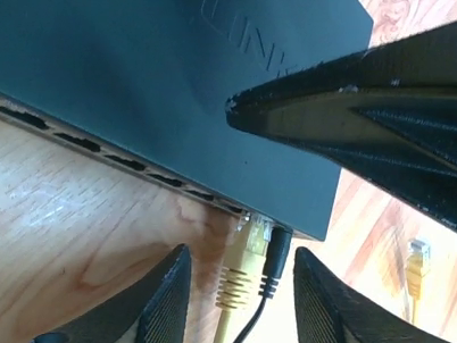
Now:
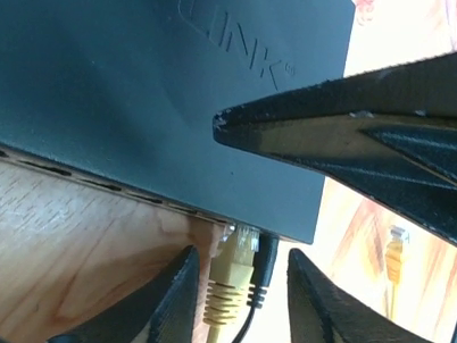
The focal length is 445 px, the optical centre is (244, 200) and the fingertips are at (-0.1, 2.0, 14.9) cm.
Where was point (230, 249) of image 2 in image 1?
[243, 237]
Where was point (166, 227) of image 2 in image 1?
[185, 214]
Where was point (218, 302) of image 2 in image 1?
[230, 287]
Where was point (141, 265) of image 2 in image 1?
[160, 245]
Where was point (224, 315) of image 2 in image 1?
[235, 299]
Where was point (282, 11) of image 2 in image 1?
[299, 21]
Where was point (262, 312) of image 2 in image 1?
[272, 304]
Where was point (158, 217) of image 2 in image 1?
[178, 203]
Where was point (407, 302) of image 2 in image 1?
[429, 320]
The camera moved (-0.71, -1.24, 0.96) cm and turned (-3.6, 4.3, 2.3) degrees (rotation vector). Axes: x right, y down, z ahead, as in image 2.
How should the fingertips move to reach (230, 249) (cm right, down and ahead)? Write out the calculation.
Match in image 1: (243, 237)
Lens distortion: small
Without the rotation = (243, 237) rotated by (3.6, -4.3, -2.3) degrees = (211, 210)
Shift in y = 210 − 249 = -39 px
Pixels from centre = 210 − 200 = 10 px
Depth = (focal length × move down − pixels from centre × move ahead) / shift = (445 × (-1.24) − 10 × 0.96) / (-39) = (-551.8 − 9.6) / (-39) = -561.4 / (-39) = 14.4 cm
Right of the camera = (x − centre x) × depth / focal length = (230 − 244) × 14.4 / 445 = -0.5 cm
Down from the camera = (y − centre y) × depth / focal length = (249 − 200) × 14.4 / 445 = 1.6 cm
From the fingertips = (right, down, depth) − fingertips = (-0.5, 1.6, 14.4) − (-0.1, 2.0, 14.9) = (-0.4, -0.4, -0.5) cm
Between the fingers? yes
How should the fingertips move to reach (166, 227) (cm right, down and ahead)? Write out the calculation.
Match in image 1: (185, 214)
Lens distortion: small
Without the rotation = (185, 214) rotated by (3.6, -4.3, -2.3) degrees = (151, 189)
Shift in y = 189 − 227 = -38 px
Pixels from centre = 189 − 200 = -11 px
Depth = (focal length × move down − pixels from centre × move ahead) / shift = (445 × (-1.24) − (-11) × 0.96) / (-38) = (-551.8 − (-10.56)) / (-38) = -541.24 / (-38) = 14.2 cm
Right of the camera = (x − centre x) × depth / focal length = (166 − 244) × 14.2 / 445 = -2.5 cm
Down from the camera = (y − centre y) × depth / focal length = (227 − 200) × 14.2 / 445 = 0.9 cm
From the fingertips = (right, down, depth) − fingertips = (-2.5, 0.9, 14.2) − (-0.1, 2.0, 14.9) = (-2.4, -1.1, -0.7) cm
Between the fingers? maybe
